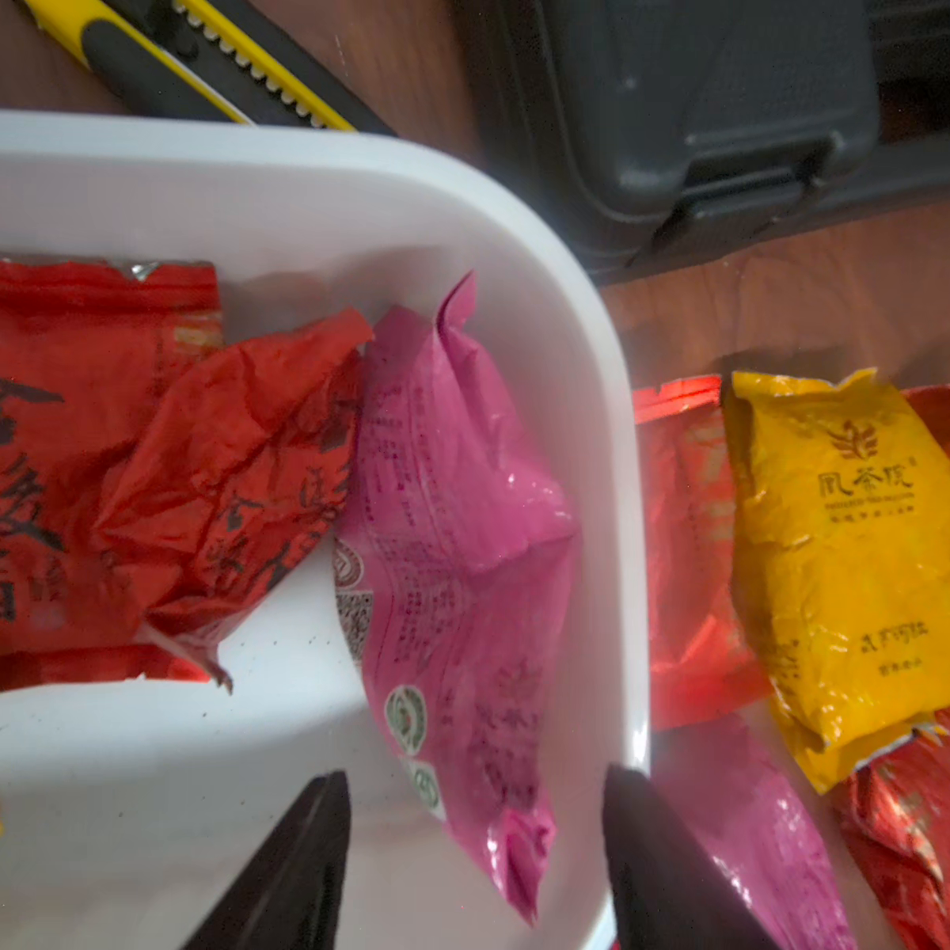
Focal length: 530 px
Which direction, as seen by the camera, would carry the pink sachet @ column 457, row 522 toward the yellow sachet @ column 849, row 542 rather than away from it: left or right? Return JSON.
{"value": "right"}

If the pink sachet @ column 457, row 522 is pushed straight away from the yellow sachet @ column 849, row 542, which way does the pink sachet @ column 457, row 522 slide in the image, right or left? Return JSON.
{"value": "left"}

